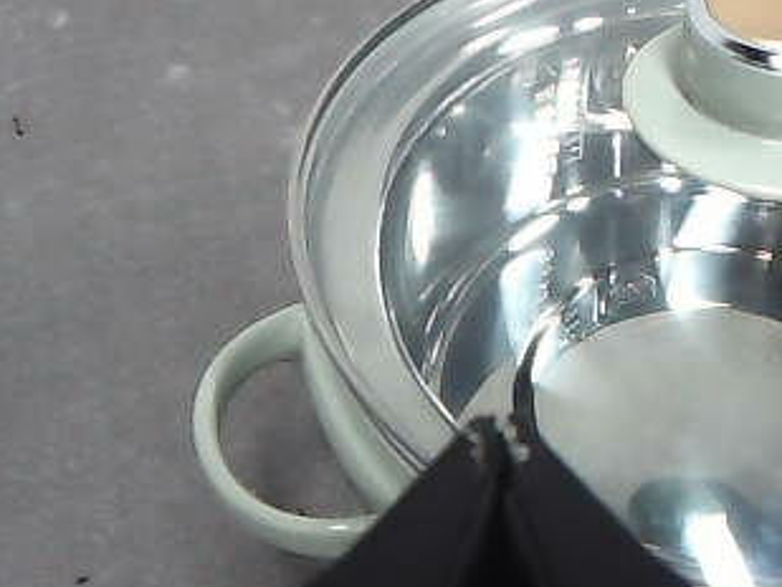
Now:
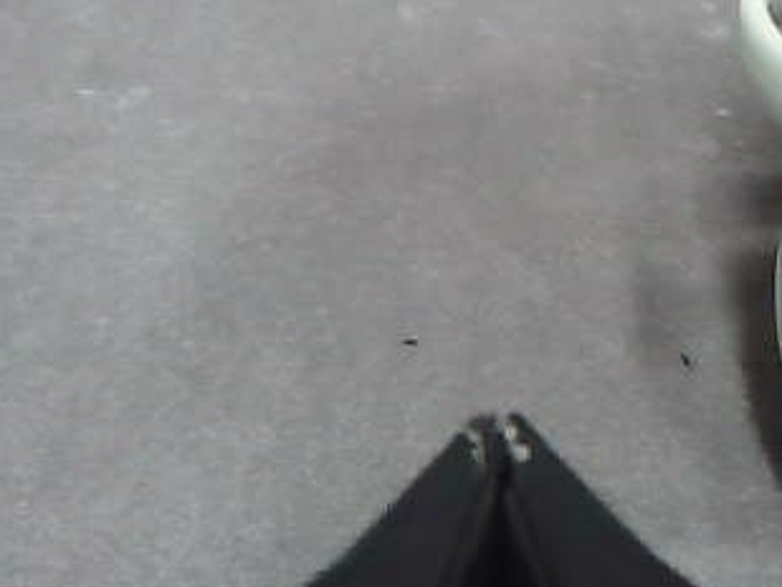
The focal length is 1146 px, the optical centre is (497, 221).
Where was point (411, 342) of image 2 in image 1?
[83, 580]
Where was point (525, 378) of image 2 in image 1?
[179, 579]
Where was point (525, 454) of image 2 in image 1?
on the gripper
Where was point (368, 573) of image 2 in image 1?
on the gripper
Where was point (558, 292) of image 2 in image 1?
[193, 483]
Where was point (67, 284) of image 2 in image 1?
out of view
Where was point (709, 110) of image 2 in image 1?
hidden
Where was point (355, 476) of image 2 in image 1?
out of view
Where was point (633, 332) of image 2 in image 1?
hidden
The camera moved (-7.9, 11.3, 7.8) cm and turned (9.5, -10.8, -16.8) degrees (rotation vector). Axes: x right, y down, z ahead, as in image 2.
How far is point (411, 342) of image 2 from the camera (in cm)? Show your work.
Same point in image 1: (83, 580)
Lens distortion: small
With the camera's turn undone = (83, 580) rotated by (-9.5, 10.8, 16.8) degrees = (183, 664)
Disparity in y = 664 - 342 = 322 px
Pixels from centre = 664 - 221 = 443 px
Depth = (focal length * move down - pixels from centre * move ahead) / disparity = (1146 * 11.3 - 443 * 7.8) / 322 = (12949.8 - 3455.4) / 322 = 9494.4 / 322 = 29.5 cm
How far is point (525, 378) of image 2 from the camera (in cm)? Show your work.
Same point in image 1: (179, 579)
Lens distortion: small
With the camera's turn undone = (179, 579) rotated by (-9.5, 10.8, 16.8) degrees = (270, 697)
Disparity in y = 697 - 378 = 319 px
Pixels from centre = 697 - 221 = 476 px
Depth = (focal length * move down - pixels from centre * move ahead) / disparity = (1146 * 11.3 - 476 * 7.8) / 319 = (12949.8 - 3712.8) / 319 = 9237 / 319 = 29.0 cm
